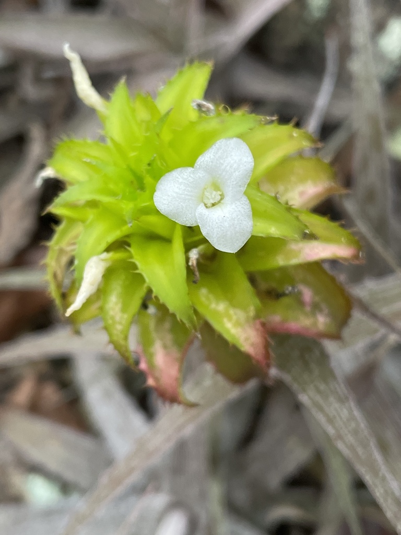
Is pixel <390, 434> farther from the camera than the rosette of green leaves @ <167, 244>, or is it the other way around?
[A] the rosette of green leaves @ <167, 244>
[B] pixel <390, 434>
-> B
The green leaf @ <301, 249> is how far from the white flower @ <212, 194>?
-> 1.8 cm
the depth at the green leaf @ <301, 249>?
[A] 40.4 cm
[B] 16.9 cm
[C] 11.0 cm
[D] 26.2 cm
-> C
How far does the camera sit from the white flower @ <212, 194>?
[A] 5.3 cm
[B] 35.4 cm
[C] 10.0 cm
[D] 18.8 cm
-> C
What's the distance from my viewpoint to pixel <216, 178>?
[A] 1.6 cm
[B] 10.0 cm
[C] 3.0 cm
[D] 5.5 cm
-> B
Pixel <264, 229> is how far from the camera?
[A] 18.0 cm
[B] 31.4 cm
[C] 10.3 cm
-> C
Give me the depth of pixel <97, 191>.
[A] 4.4 cm
[B] 17.6 cm
[C] 11.1 cm
[D] 7.0 cm
-> C
